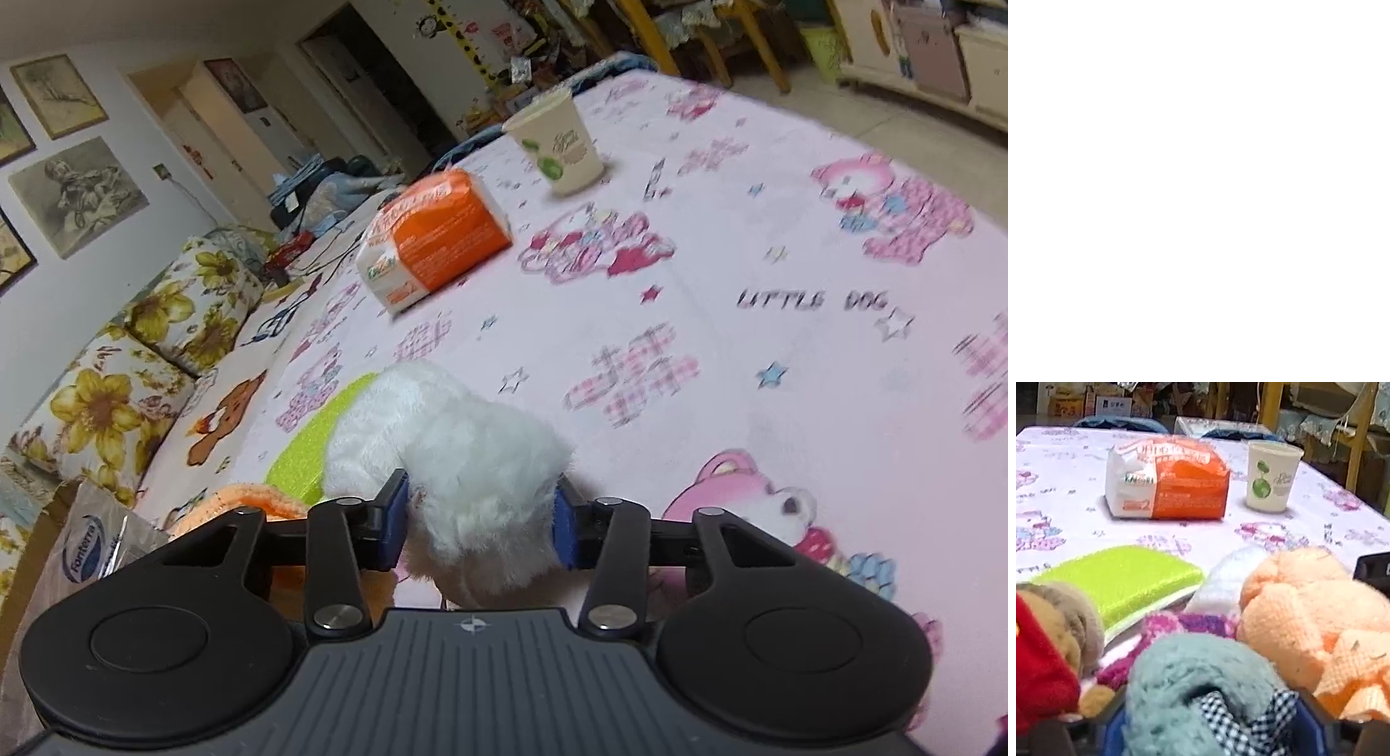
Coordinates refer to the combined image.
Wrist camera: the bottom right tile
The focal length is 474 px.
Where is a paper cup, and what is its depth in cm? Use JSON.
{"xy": [1271, 475], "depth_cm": 46.9}
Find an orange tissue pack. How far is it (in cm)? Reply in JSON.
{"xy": [1167, 485], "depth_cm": 39.9}
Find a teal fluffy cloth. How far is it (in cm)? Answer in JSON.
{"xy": [1183, 699], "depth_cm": 11.3}
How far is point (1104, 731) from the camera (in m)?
0.104
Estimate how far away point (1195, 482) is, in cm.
40.8
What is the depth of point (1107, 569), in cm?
27.7
